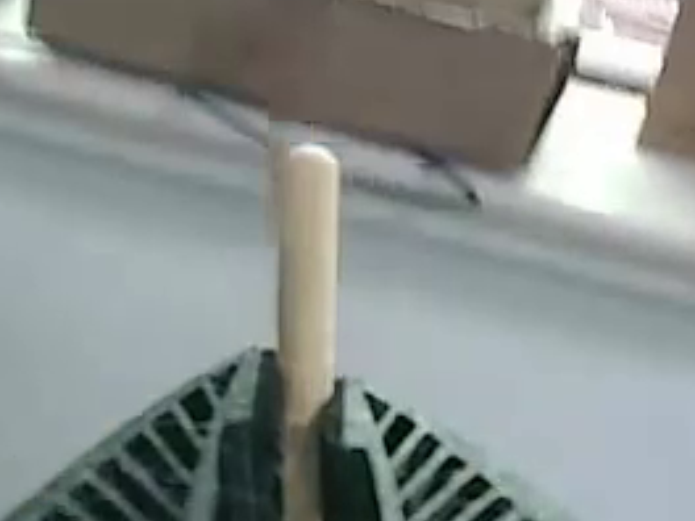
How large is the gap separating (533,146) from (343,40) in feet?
0.24

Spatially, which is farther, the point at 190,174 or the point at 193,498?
the point at 190,174

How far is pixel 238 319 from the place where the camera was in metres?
0.45

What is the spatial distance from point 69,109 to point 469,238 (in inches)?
5.57

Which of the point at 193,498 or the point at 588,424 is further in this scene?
the point at 588,424

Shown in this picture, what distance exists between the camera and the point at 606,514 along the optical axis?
18.42 inches

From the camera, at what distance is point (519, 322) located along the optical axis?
17.17 inches

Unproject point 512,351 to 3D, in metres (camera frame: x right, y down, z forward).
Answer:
(0.060, 0.033, 0.442)

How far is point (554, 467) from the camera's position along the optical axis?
0.46 meters

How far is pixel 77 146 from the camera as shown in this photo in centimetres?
41.4

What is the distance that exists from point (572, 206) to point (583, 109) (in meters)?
0.12

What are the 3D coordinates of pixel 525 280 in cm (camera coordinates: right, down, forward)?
(6.3, 0.7, 42.7)

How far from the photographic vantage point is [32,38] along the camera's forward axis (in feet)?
1.31

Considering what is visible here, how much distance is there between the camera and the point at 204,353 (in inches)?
18.07

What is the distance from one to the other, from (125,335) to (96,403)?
0.03 meters

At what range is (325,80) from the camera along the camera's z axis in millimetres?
385

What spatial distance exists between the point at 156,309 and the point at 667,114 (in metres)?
0.20

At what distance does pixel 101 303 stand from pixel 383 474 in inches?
14.07

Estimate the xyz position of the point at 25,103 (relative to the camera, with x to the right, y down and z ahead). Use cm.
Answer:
(-10.9, -5.3, 40.2)

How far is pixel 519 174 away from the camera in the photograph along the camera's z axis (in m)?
0.40
